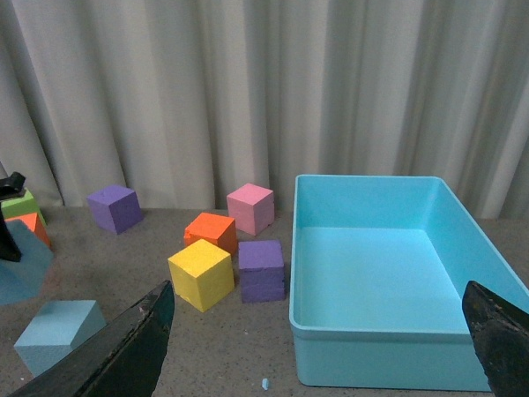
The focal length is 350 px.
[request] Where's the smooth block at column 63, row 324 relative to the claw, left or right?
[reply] The answer is left.
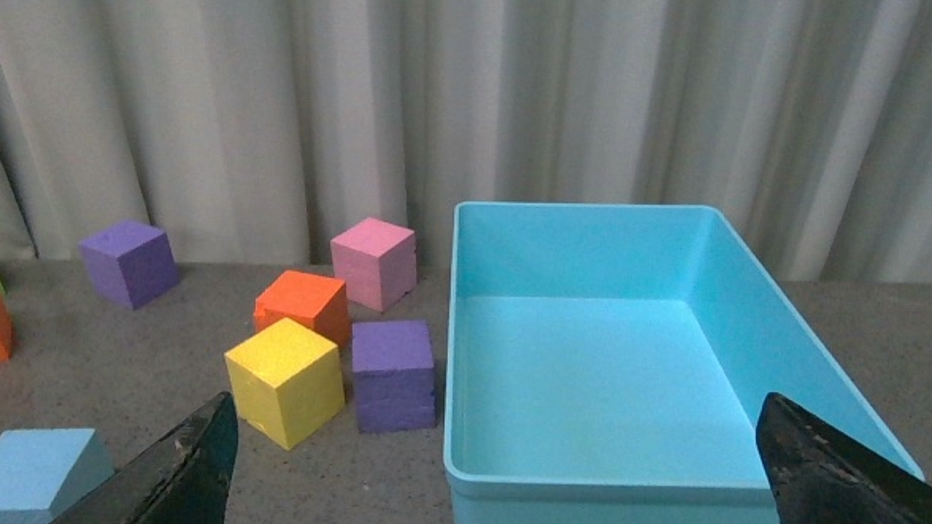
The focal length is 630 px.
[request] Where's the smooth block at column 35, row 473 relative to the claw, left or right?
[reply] The answer is left.
